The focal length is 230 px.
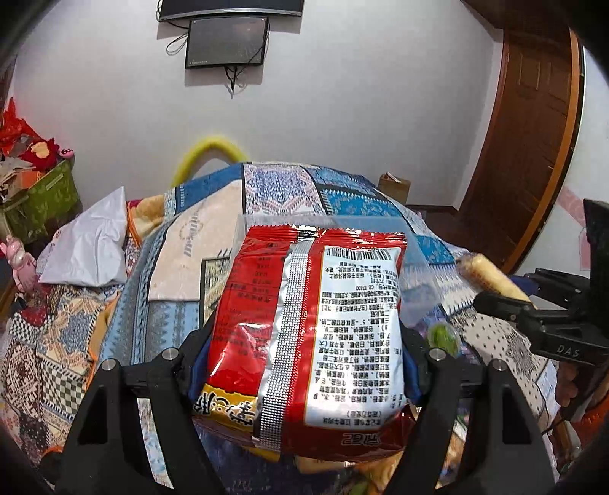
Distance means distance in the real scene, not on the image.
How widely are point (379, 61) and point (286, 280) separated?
5.000 ft

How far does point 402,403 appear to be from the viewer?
6.3cm

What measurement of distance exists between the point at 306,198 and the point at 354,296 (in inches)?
16.67

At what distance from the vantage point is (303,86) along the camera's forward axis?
1.063 metres

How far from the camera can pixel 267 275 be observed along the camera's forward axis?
0.102 metres

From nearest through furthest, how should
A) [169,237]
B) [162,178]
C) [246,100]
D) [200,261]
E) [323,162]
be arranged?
[200,261] → [169,237] → [246,100] → [162,178] → [323,162]

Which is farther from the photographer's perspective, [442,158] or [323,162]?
[442,158]

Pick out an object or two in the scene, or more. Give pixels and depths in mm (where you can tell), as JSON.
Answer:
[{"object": "patterned blue quilt", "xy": [343, 190], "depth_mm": 563}, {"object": "wooden door", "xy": [533, 133]}, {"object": "crackers", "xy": [491, 278], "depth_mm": 140}, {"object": "white bag", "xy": [91, 243]}, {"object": "red snack bag", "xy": [308, 327], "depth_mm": 83}]

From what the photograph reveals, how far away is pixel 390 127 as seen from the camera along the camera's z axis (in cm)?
133.6

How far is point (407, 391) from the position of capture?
0.215 ft

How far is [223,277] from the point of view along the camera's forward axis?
0.346 m

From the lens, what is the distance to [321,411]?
0.064 metres

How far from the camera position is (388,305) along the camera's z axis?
0.085 metres

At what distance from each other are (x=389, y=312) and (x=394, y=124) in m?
1.601

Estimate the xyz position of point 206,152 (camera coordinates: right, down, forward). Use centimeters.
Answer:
(-54.7, -51.8, 114.6)

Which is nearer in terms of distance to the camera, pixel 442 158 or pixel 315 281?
pixel 315 281

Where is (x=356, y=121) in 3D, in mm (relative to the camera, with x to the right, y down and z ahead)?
(314, -763, 1268)
